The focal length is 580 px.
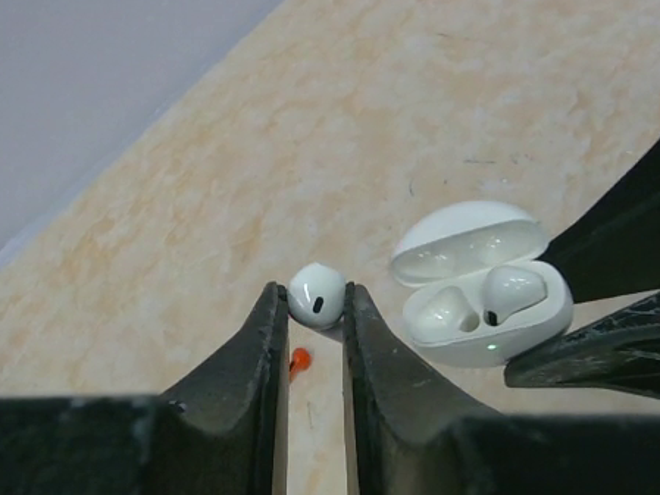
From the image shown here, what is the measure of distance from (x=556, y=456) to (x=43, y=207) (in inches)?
28.15

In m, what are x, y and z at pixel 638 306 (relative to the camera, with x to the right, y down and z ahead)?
(0.077, 0.015, 0.145)

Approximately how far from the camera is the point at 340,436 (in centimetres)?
38.0

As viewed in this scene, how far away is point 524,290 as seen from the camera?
158 millimetres

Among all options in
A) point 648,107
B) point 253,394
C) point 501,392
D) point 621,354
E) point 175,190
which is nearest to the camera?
point 253,394

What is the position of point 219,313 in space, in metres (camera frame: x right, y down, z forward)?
(-0.091, 0.054, 0.475)

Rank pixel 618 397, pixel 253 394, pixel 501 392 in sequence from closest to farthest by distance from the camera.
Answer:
pixel 253 394, pixel 618 397, pixel 501 392

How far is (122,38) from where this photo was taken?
23.85 inches

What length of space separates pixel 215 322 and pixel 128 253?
0.488 feet

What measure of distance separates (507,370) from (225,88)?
0.54 metres

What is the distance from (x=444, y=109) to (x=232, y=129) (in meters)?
0.23

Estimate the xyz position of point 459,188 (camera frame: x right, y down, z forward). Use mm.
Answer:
(98, -45, 439)

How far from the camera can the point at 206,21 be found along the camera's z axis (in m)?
0.65

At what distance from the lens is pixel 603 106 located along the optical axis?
42.2cm

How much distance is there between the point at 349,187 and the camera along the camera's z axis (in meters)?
0.49

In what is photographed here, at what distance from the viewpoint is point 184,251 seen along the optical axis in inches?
20.86

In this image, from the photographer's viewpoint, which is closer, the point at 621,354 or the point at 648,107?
the point at 621,354

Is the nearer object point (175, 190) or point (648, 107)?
point (648, 107)

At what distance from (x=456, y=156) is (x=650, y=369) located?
0.31 meters

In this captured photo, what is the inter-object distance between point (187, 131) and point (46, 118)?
0.493ft

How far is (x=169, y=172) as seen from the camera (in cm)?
60.1

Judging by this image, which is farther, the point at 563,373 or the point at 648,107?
the point at 648,107

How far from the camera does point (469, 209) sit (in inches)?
6.53
